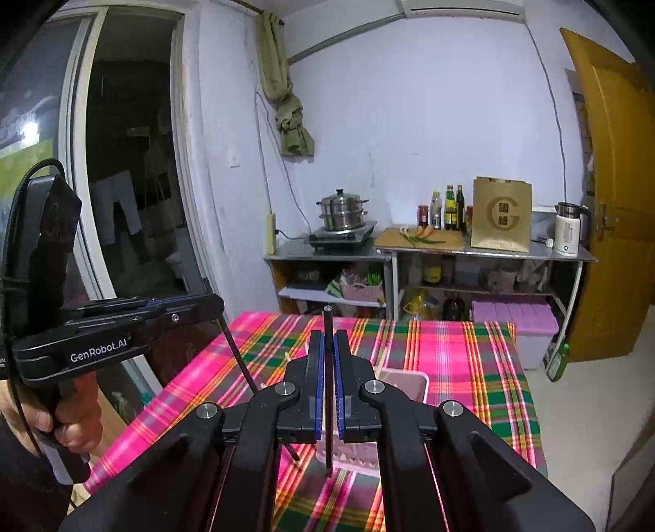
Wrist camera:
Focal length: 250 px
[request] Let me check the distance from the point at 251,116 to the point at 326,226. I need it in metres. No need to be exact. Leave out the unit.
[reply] 0.8
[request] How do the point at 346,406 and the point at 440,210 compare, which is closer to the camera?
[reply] point at 346,406
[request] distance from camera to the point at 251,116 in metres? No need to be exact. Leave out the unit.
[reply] 1.2
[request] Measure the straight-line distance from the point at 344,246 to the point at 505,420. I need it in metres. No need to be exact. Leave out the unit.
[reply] 1.1
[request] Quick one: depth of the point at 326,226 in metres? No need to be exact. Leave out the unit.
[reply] 1.4
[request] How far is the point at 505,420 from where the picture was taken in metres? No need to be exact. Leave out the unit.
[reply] 0.3
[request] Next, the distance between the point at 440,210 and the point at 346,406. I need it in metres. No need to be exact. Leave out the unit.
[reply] 1.5
